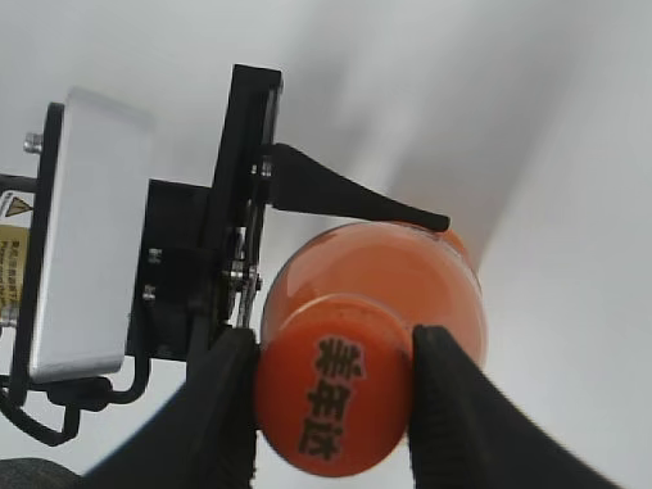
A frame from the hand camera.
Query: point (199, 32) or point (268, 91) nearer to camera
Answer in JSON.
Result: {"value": "point (268, 91)"}
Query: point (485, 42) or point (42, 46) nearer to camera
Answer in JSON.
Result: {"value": "point (485, 42)"}
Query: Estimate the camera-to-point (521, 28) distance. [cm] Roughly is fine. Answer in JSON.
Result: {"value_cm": 32}
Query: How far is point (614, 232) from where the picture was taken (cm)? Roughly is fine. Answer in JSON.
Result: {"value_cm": 32}
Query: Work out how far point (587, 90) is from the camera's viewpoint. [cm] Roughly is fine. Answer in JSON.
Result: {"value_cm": 32}
